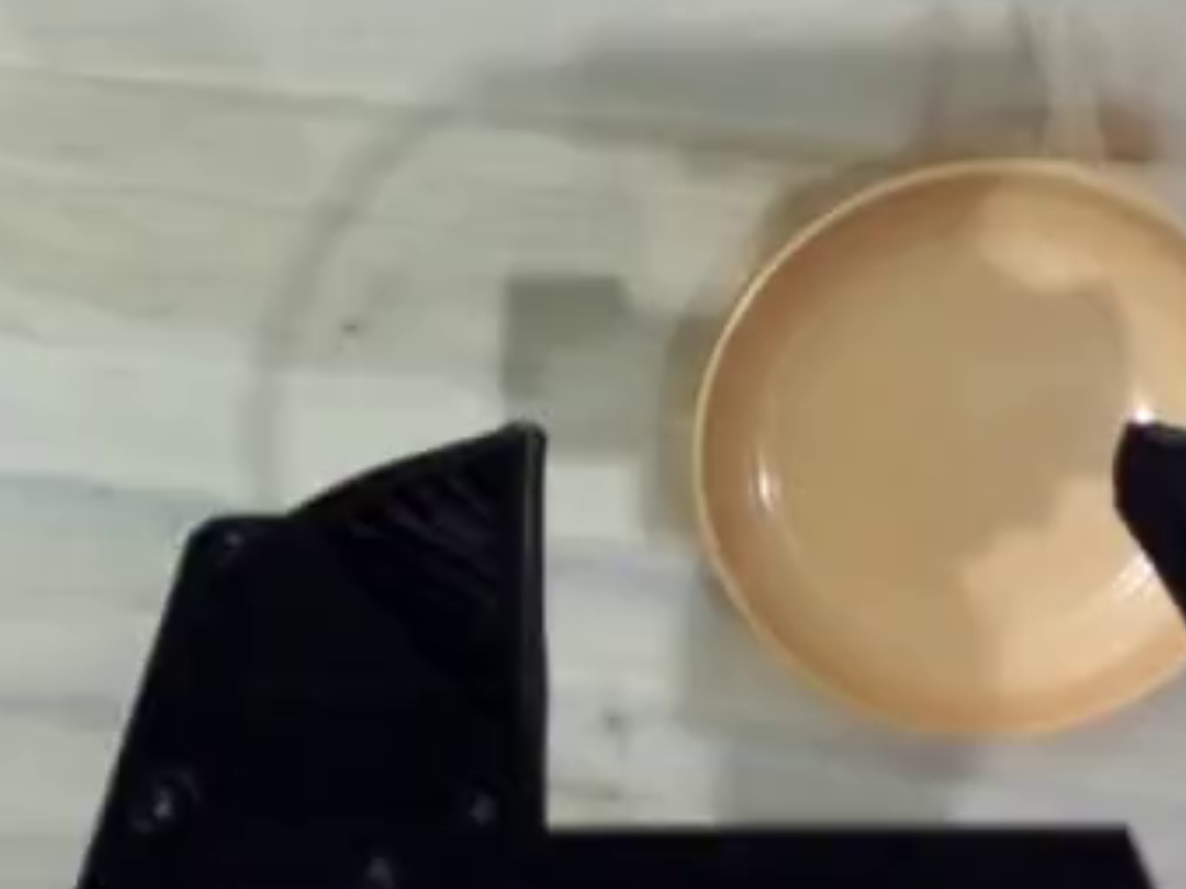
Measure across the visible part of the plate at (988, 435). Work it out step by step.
True size ≈ 18.7 cm
Edge pixels: (857, 706), (1111, 171)
Size in pixels = √((1111 - 857)² + (706 - 171)²) = 592 px
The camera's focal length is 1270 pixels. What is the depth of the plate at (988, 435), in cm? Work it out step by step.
Distance = focal length · true size / size in pixels = 1270 · 18.7 / 592 = 40.1 cm
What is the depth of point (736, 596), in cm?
40.8
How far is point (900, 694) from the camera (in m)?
0.415
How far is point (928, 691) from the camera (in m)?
0.418
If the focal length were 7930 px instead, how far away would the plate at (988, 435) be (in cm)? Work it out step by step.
Distance = focal length · true size / size in pixels = 7930 · 18.7 / 592 = 250.5 cm
